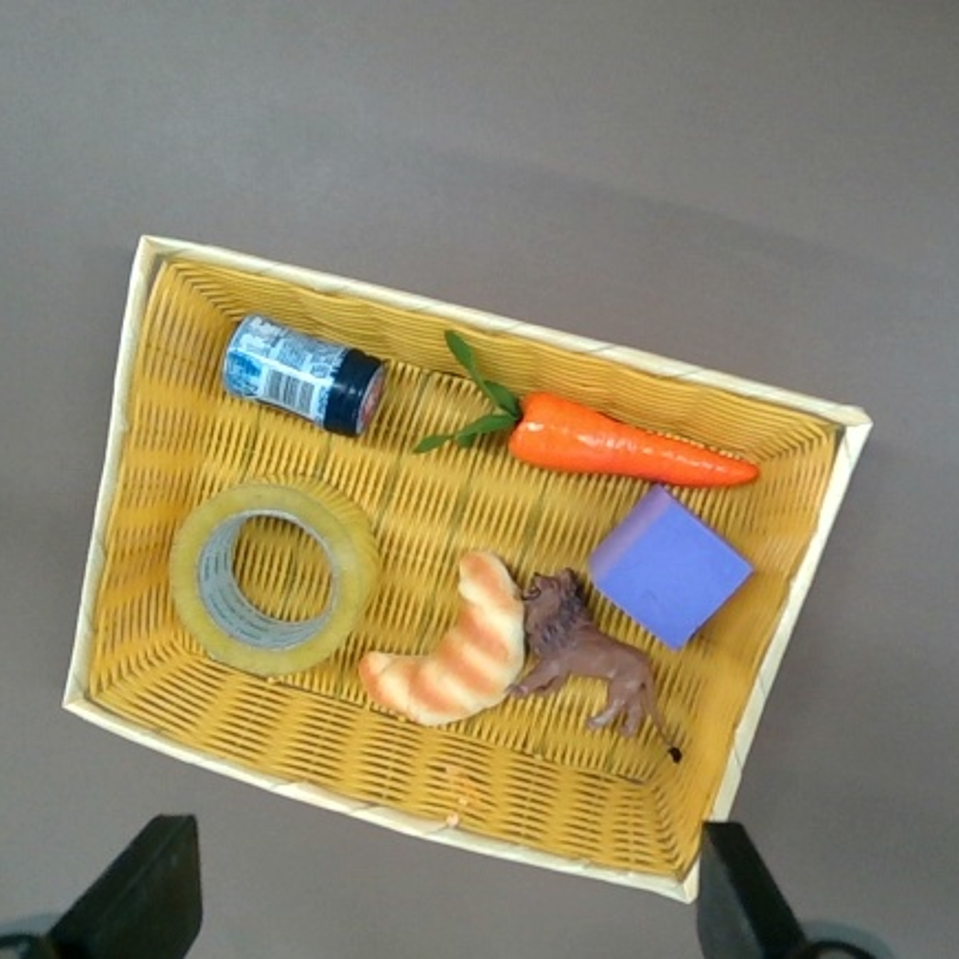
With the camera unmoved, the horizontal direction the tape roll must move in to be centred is right.
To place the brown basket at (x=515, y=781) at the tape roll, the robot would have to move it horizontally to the left in the image.
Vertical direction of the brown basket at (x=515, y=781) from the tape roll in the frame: down
